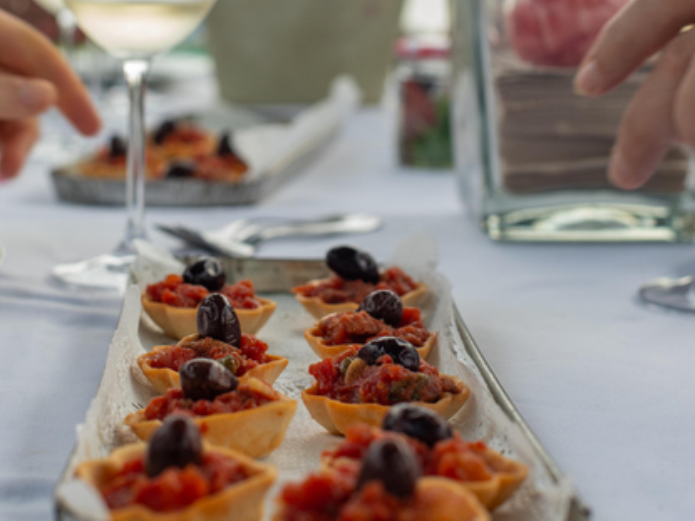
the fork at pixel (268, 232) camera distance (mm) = 837
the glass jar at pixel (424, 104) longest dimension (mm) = 95
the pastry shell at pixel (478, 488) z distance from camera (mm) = 491
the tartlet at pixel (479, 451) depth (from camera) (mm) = 510
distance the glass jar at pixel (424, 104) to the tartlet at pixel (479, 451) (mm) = 555
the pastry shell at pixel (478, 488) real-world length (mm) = 69
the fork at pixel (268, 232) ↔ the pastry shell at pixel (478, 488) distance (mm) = 367
